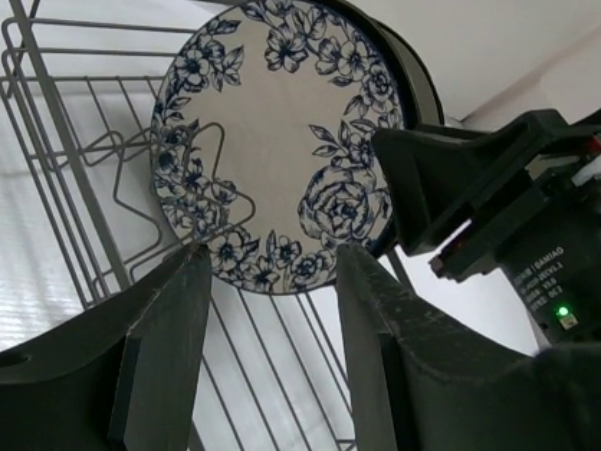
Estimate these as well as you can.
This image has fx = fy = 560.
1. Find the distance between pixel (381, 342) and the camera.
0.082 meters.
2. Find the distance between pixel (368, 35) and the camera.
0.372 meters.
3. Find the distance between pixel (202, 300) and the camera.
0.138 meters.
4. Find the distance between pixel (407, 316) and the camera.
0.093 meters.
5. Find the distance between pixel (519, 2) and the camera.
0.788 meters.
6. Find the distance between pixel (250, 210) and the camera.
0.427 meters.
